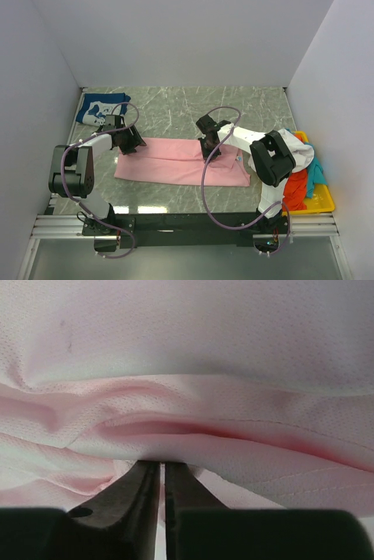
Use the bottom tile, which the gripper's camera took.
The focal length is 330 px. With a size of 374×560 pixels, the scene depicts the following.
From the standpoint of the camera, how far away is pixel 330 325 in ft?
0.285

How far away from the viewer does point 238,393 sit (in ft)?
0.408

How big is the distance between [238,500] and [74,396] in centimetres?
8.8

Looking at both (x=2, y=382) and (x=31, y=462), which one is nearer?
(x=2, y=382)

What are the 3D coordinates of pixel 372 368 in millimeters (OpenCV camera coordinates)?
(50, -14, 88)

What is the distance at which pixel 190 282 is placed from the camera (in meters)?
0.088

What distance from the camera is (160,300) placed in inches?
3.61

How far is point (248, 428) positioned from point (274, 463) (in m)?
0.017

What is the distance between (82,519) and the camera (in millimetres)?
67

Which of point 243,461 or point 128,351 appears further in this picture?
point 243,461

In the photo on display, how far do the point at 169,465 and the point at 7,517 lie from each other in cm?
8.4

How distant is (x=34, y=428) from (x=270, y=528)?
12.5 cm

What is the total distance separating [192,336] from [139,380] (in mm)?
35

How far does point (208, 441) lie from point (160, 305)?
0.186 feet

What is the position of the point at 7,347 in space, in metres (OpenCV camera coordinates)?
(-0.066, -0.027, 0.116)

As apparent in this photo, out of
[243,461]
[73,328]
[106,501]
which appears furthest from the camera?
[243,461]

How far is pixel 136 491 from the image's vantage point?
91mm

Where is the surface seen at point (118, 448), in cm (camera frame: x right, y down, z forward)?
(-2.7, 1.1, 12.7)

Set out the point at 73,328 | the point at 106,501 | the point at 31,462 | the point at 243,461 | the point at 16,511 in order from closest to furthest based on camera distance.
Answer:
the point at 16,511 < the point at 106,501 < the point at 73,328 < the point at 243,461 < the point at 31,462

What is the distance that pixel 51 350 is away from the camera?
11.1 cm

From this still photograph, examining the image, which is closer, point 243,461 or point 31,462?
point 243,461

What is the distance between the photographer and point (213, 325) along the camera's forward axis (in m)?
0.091

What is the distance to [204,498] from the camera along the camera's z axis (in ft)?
0.281
